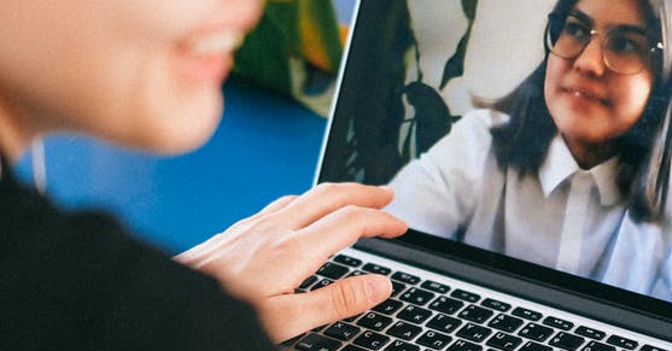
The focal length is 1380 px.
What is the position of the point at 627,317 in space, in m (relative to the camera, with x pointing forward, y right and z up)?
(0.91, 0.19, -0.09)

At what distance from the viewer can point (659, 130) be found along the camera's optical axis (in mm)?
922

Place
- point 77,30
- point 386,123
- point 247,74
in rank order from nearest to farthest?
point 77,30
point 386,123
point 247,74

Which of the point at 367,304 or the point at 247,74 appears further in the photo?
the point at 247,74

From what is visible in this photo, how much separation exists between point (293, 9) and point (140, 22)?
81 centimetres

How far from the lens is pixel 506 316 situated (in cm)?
91

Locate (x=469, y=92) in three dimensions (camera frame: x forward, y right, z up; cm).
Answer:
(99, 10, 6)

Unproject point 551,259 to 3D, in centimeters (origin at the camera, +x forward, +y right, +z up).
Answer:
(94, 15, -6)

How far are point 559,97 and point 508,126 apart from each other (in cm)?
4

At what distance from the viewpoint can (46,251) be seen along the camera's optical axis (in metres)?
0.39

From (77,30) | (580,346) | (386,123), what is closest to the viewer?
(77,30)

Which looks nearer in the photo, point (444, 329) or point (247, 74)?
point (444, 329)

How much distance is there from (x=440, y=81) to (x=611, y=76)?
0.13 metres

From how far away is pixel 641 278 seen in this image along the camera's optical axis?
3.00 feet

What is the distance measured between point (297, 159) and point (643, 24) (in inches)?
13.9

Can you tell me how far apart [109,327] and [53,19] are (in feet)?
0.36

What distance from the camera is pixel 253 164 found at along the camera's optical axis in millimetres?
1167

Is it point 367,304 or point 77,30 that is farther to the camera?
point 367,304

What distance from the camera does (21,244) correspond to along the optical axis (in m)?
0.39

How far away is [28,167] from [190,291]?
745 millimetres

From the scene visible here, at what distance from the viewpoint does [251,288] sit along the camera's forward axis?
88 centimetres

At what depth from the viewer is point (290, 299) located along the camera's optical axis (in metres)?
0.87

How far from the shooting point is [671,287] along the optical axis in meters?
0.91
